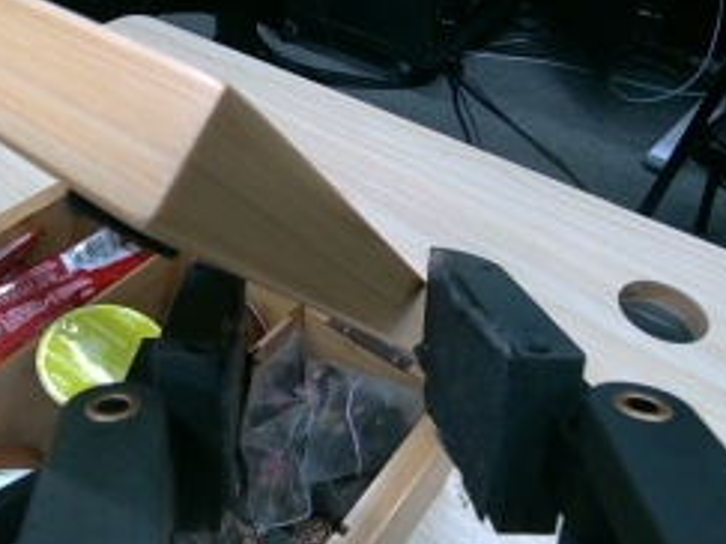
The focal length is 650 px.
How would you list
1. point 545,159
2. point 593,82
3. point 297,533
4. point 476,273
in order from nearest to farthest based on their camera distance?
point 476,273, point 297,533, point 545,159, point 593,82

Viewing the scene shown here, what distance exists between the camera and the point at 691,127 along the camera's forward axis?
41.82 inches

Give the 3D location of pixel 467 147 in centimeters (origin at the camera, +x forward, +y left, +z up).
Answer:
(51.4, -7.9, 9.6)

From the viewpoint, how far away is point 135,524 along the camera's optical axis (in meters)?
0.049

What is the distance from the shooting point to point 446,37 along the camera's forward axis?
1.859 m

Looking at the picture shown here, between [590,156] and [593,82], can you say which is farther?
[593,82]

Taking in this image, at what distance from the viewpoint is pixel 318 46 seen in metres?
1.902

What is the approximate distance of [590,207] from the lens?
0.475 meters

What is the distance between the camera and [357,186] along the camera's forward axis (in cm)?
46.3

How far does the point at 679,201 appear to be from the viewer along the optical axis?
158.2cm

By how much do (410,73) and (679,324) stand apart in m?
1.572

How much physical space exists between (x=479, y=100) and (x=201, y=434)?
1.869 metres

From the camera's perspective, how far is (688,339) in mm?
409

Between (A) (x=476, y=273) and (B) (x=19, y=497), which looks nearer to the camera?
(B) (x=19, y=497)

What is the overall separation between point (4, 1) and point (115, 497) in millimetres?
44

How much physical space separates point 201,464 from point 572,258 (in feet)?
1.295

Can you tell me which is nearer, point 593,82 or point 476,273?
point 476,273

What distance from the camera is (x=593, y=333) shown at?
0.388 metres

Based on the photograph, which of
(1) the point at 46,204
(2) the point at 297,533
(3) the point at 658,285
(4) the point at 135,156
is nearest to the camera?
(4) the point at 135,156

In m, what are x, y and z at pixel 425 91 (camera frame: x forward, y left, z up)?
(1.848, -0.170, 0.509)

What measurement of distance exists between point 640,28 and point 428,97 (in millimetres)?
719

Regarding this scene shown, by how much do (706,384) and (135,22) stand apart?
1.884 feet

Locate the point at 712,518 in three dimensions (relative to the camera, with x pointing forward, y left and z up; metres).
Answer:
(0.056, -0.028, -0.020)
